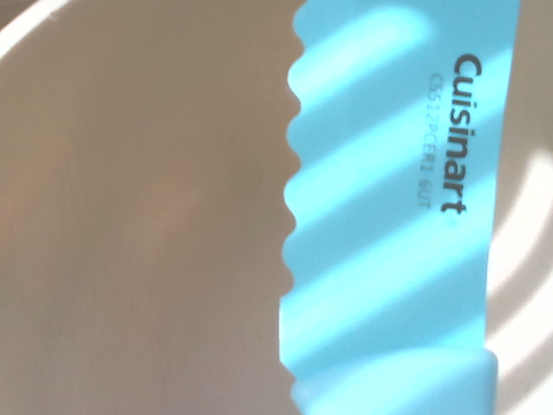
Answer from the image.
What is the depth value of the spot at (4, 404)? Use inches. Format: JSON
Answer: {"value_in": 8.0}
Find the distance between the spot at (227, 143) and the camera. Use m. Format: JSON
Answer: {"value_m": 0.234}
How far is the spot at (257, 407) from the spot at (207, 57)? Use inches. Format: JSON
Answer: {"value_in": 4.2}
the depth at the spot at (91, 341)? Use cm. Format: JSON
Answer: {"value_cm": 22.8}
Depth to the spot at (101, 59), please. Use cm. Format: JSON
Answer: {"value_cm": 18.1}
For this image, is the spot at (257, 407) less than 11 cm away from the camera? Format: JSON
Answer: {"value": false}
